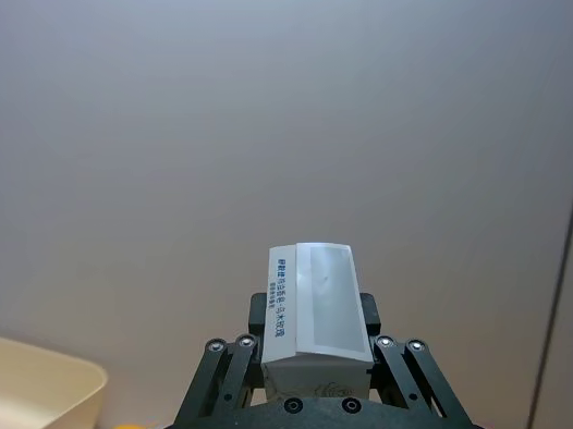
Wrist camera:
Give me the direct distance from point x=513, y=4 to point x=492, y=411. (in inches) about 15.9 in
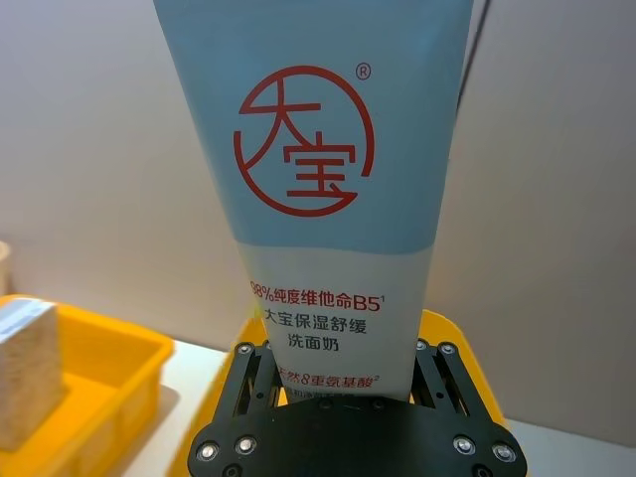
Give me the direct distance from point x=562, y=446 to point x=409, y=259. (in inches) about 19.1 in
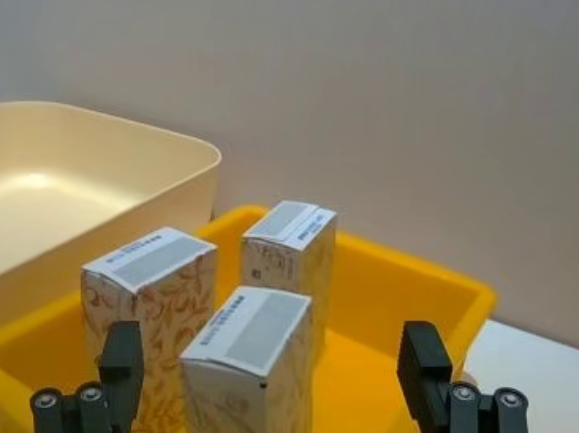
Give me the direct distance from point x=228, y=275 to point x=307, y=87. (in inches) about 6.6 in
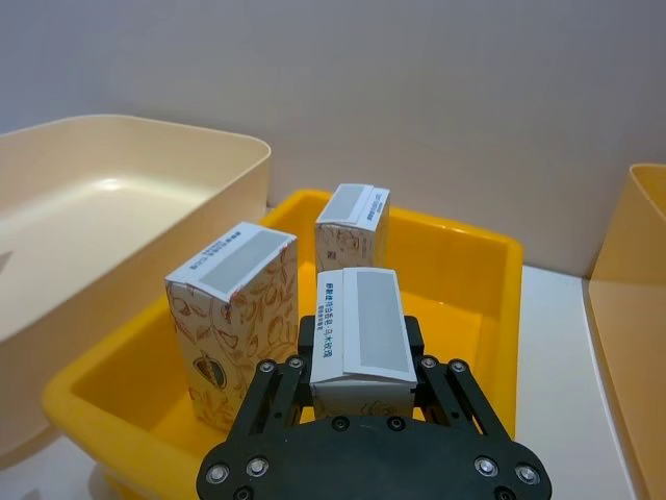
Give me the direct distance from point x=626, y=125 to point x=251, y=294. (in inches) about 12.8 in
